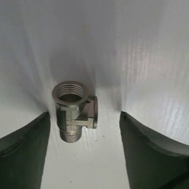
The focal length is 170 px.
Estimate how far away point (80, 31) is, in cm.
10.5
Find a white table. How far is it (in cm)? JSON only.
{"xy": [163, 59], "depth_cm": 12.1}
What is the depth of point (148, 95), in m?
0.142
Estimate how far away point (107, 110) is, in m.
0.151
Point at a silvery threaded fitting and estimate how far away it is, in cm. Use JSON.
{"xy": [73, 112], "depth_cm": 12.0}
